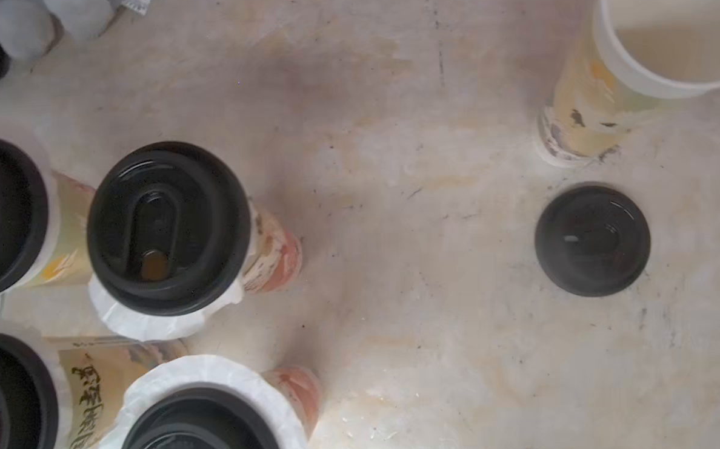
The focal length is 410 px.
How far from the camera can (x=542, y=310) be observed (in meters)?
0.359

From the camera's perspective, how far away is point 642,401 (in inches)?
13.31

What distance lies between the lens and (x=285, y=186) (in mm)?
403

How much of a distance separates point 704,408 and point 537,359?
133 millimetres

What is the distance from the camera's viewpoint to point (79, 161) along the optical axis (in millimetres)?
434

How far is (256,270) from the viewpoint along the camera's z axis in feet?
0.850

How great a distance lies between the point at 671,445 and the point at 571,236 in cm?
17.9

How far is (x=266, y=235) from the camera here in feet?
0.876

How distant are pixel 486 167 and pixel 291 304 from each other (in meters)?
0.218

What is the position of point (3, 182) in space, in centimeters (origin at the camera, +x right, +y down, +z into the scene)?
(-20.4, -2.2, 22.7)

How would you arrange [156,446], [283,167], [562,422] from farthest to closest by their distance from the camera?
[283,167]
[562,422]
[156,446]

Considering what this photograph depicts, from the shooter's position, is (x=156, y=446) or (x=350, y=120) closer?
(x=156, y=446)

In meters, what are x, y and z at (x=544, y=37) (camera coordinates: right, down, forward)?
(0.170, -0.159, 0.398)

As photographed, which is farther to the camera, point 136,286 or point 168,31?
point 168,31

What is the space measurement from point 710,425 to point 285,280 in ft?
1.204

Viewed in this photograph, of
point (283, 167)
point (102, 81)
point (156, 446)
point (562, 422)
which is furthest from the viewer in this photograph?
point (102, 81)

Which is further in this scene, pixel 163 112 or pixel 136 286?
pixel 163 112

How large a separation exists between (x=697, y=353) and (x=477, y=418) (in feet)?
0.610

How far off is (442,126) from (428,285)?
5.52 inches

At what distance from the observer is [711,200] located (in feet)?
1.177

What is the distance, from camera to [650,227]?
360 mm

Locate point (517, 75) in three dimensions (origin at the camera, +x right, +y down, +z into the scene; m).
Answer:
(0.145, -0.127, 0.395)

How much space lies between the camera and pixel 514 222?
0.373 m
